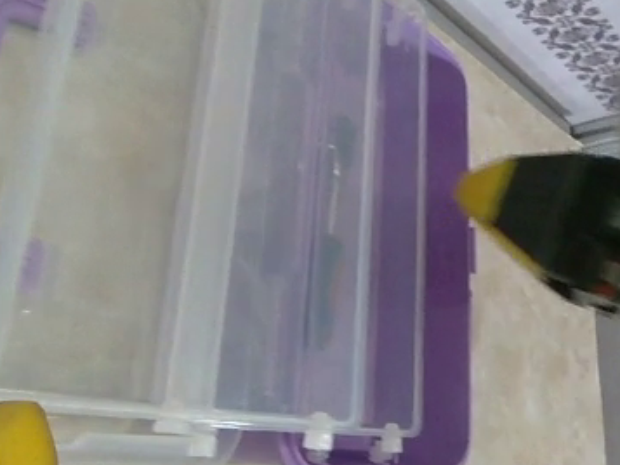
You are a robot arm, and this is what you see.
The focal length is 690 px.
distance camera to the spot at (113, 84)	33 cm
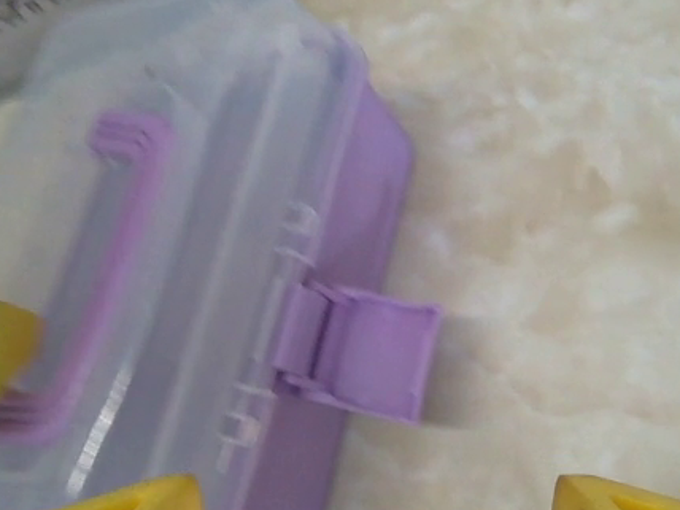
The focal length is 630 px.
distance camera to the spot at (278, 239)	24 cm
